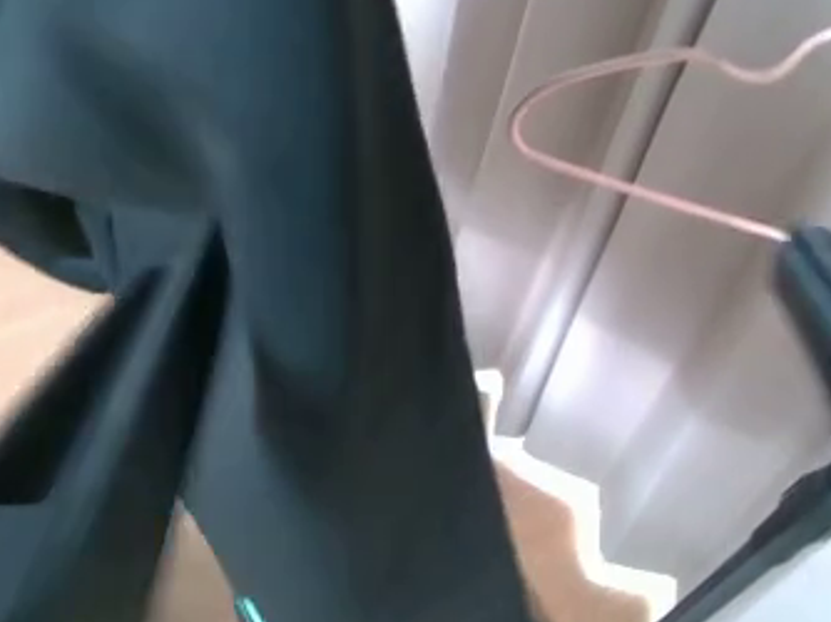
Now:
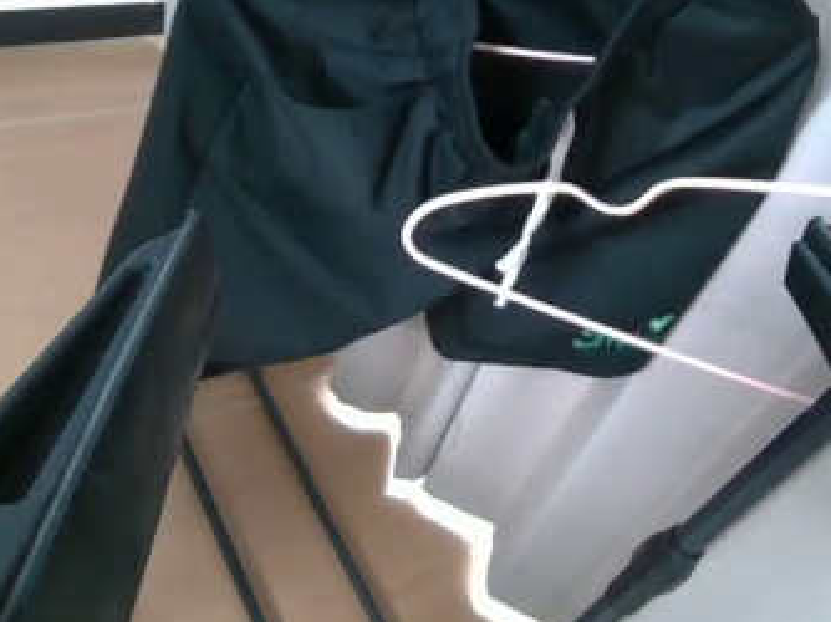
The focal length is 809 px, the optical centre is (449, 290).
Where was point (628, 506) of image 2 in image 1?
[765, 453]
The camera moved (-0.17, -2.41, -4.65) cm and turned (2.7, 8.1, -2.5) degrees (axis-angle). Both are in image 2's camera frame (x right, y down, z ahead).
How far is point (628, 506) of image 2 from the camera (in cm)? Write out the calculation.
Match in image 1: (765, 453)
Lens distortion: small
With the camera's turn undone = (765, 453) rotated by (-2.7, -8.1, 2.5) degrees = (634, 496)
Parallax in y = 496 - 506 = -10 px
Pixels from centre = 496 - 290 = 206 px
Depth = (focal length * move down - pixels from centre * move ahead) / parallax = (809 * (-2.41) - 206 * (-4.65)) / (-10) = (-1949.69 - (-957.9)) / (-10) = -991.79 / (-10) = 99.2 cm
